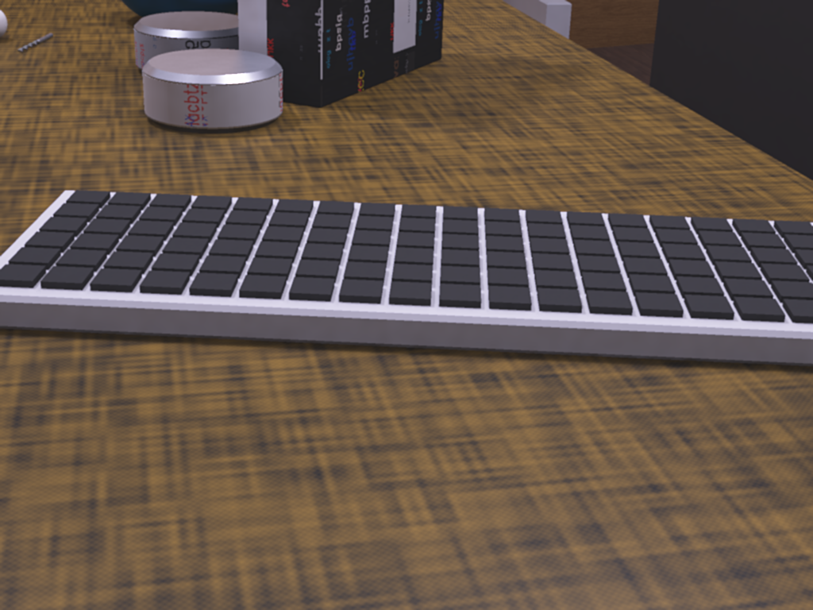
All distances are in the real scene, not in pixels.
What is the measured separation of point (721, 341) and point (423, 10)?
1.677ft

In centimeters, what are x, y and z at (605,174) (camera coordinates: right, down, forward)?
(11.0, -7.3, 67.0)

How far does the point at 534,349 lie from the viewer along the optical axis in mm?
452

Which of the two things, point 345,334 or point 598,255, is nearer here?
point 345,334

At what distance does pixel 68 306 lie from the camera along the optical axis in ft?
1.485

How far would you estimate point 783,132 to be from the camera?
3.744 feet

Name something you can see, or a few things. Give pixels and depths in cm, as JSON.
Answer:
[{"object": "keyboard", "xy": [415, 277], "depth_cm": 47.5}]

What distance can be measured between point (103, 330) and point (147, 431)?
0.079 meters

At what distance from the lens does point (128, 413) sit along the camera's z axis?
0.401m

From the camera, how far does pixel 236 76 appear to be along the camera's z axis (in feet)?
2.332

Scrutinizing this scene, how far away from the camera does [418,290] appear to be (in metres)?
0.463

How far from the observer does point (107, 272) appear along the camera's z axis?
1.542 ft

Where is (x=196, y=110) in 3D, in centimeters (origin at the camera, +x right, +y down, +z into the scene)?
(-12.4, -11.5, 71.1)

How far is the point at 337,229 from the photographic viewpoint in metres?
0.527

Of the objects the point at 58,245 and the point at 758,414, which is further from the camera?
the point at 58,245

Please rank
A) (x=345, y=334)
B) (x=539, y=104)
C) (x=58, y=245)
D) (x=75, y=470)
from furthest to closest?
(x=539, y=104) → (x=58, y=245) → (x=345, y=334) → (x=75, y=470)

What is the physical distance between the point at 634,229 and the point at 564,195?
0.102m

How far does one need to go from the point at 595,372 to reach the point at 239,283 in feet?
0.465
